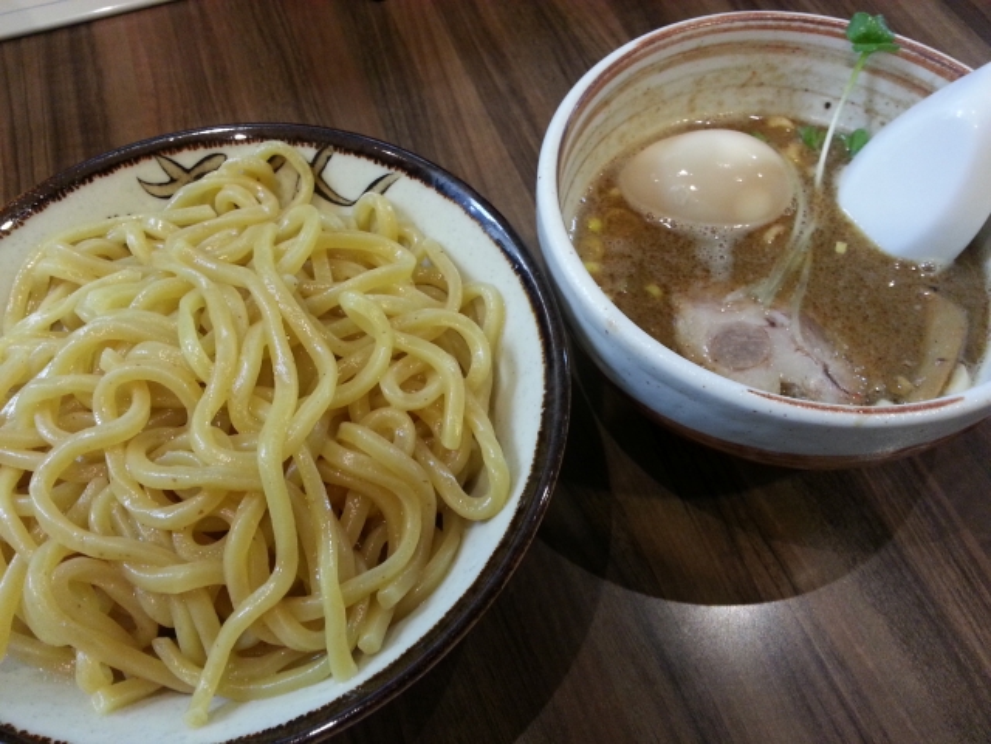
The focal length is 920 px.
Looking through the camera, the dark brown soup is about 266 millimeters away.
The soft boiled egg is at a depth of 278 millimeters.
The range from the camera to the spot at pixel (757,357) is 252 millimeters.
The spot at pixel (970,340) has a depth from the camera of 257 millimeters.
Relative to the camera, the spot at pixel (250,177) sits at a depth of 292 millimeters.
The camera is separated from the spot at pixel (615,259) by 271 millimeters.
